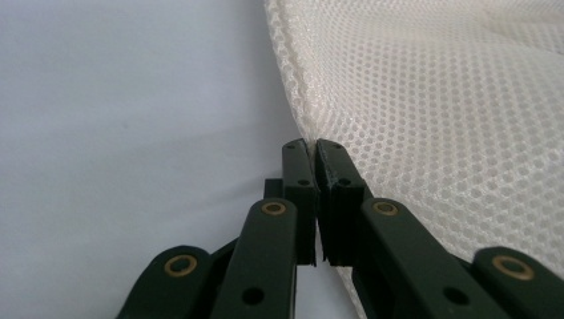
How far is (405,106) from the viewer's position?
14.2 centimetres

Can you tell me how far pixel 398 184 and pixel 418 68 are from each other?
0.07 m

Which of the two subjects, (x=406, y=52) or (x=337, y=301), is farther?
(x=406, y=52)

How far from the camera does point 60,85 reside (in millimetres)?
111

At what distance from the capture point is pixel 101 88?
0.12m

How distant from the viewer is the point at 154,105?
0.397 feet

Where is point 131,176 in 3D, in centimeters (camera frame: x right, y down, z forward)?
(-5.8, 0.7, 11.2)

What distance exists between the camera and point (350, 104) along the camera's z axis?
0.14 meters

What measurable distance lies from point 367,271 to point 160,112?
0.328 ft

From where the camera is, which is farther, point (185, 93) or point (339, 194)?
point (185, 93)

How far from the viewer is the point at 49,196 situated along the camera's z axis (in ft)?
0.33

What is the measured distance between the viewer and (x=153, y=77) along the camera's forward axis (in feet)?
0.41

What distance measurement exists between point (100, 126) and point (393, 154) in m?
0.12

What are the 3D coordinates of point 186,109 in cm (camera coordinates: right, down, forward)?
(-4.1, -2.1, 12.5)

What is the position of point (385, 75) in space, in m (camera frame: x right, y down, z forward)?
(0.055, -0.044, 0.151)

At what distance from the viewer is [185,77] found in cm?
12.8

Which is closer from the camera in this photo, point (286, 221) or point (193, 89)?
point (286, 221)

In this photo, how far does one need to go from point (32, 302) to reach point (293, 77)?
0.399 ft

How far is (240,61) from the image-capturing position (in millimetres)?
140

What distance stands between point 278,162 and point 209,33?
0.230 ft

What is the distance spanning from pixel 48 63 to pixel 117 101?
28mm

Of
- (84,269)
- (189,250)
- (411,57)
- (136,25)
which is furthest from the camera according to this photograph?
(411,57)

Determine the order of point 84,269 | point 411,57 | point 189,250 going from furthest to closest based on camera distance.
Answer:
1. point 411,57
2. point 84,269
3. point 189,250
